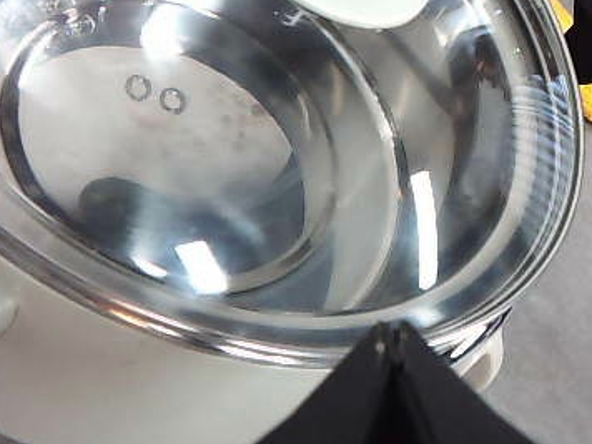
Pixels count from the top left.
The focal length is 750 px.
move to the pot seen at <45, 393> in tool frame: 0.090 m left, 0.046 m down and 0.052 m forward
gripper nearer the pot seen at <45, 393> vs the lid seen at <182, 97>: The pot
